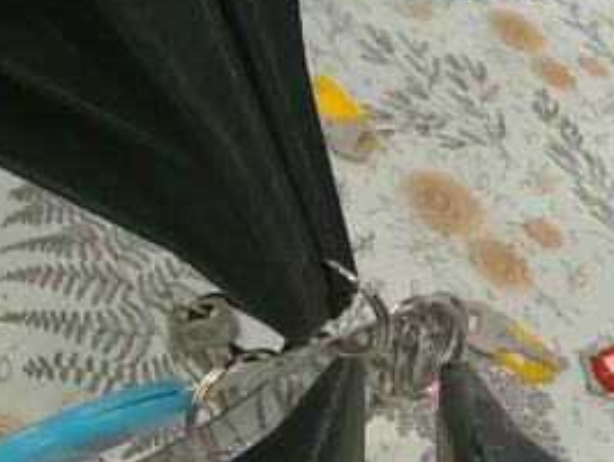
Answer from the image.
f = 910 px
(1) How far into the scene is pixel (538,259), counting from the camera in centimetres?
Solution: 42.5 cm
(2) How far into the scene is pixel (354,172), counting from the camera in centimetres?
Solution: 42.5 cm
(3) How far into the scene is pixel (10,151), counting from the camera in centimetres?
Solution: 16.0 cm
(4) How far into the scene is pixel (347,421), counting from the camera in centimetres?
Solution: 11.6 cm
